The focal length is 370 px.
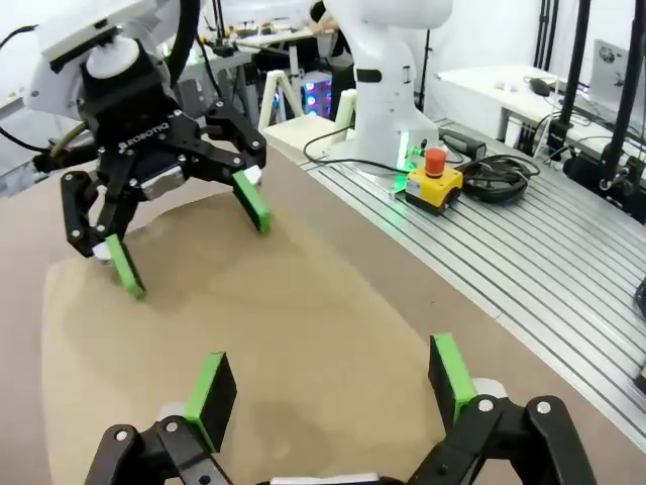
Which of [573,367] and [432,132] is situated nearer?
[573,367]

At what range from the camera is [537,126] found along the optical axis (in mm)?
768

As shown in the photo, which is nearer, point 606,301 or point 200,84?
point 606,301

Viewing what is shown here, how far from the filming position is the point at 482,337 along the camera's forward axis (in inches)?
10.48

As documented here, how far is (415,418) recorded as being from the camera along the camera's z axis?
0.464ft

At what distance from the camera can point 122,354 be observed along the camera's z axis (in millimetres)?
174

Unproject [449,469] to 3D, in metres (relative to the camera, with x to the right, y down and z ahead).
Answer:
(0.031, 0.055, 0.076)

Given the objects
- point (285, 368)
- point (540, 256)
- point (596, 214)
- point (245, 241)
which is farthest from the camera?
point (596, 214)

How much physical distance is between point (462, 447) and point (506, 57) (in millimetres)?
2468

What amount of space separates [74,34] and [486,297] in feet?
1.730

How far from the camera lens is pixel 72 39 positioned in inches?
5.96

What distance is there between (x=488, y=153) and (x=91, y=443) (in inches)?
33.43

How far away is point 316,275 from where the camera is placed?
0.686 feet

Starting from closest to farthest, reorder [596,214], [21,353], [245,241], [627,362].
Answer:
[245,241] < [21,353] < [627,362] < [596,214]

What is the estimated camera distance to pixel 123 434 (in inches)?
3.74

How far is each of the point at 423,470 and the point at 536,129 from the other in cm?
94.0

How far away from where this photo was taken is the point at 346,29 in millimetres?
585

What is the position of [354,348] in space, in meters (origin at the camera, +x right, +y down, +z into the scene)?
(0.015, 0.048, 0.172)

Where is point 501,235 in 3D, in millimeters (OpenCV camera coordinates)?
(298, -20, 566)

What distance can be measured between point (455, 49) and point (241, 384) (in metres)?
2.578

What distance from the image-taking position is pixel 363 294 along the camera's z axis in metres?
0.196

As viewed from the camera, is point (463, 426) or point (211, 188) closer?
point (463, 426)

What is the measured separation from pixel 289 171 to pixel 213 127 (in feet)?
0.743
